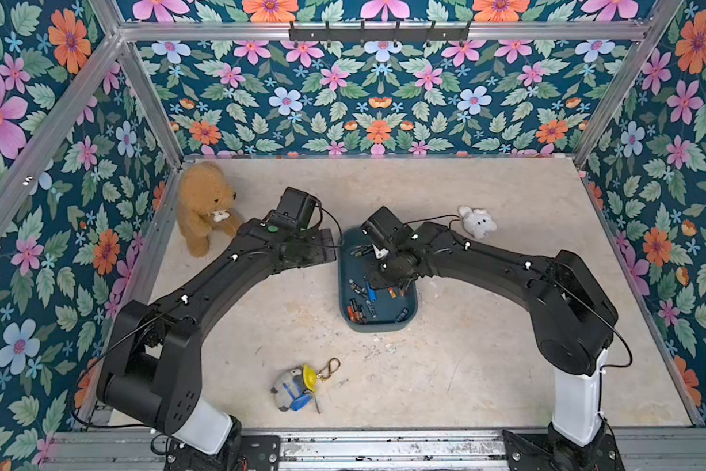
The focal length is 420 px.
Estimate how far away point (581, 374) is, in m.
0.510
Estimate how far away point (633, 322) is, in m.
0.909
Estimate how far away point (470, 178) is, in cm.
119.4
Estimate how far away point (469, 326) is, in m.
0.914
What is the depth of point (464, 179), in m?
1.194
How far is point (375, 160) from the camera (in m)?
1.240
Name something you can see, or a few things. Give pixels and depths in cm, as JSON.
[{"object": "keychain toy with yellow cap", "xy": [294, 388], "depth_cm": 79.1}]
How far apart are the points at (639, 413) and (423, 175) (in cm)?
70.9
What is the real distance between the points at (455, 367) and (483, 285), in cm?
34.8
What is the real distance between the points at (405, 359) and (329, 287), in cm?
22.9
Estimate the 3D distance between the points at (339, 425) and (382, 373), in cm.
12.6
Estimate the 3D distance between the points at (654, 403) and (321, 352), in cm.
65.7
